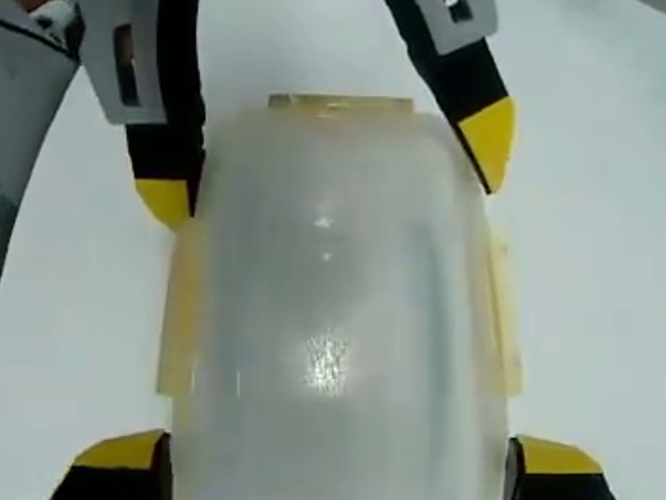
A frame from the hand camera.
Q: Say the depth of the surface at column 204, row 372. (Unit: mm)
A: 170
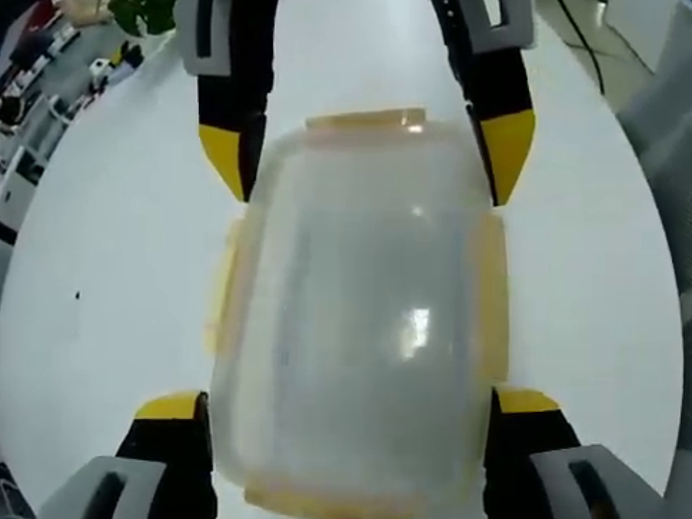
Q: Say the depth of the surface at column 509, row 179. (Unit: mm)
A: 104
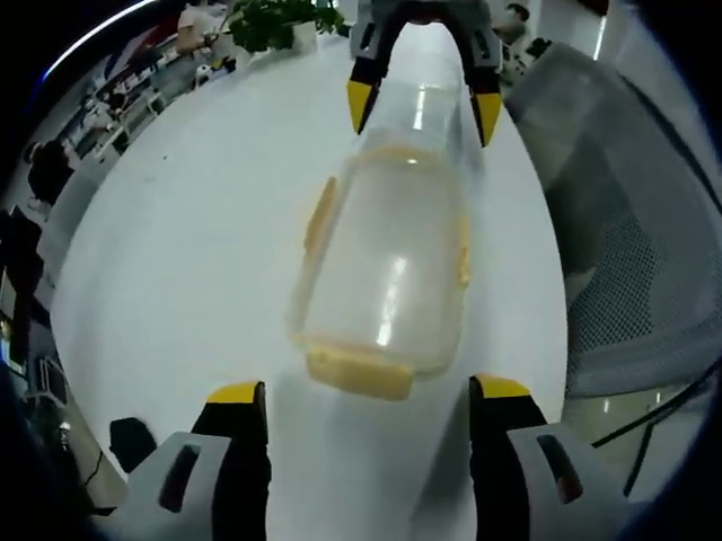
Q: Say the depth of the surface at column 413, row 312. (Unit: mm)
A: 153
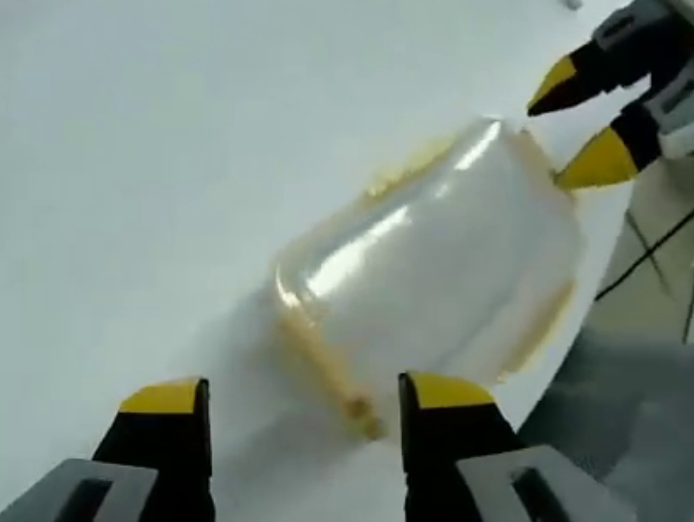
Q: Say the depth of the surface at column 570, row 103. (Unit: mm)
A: 188
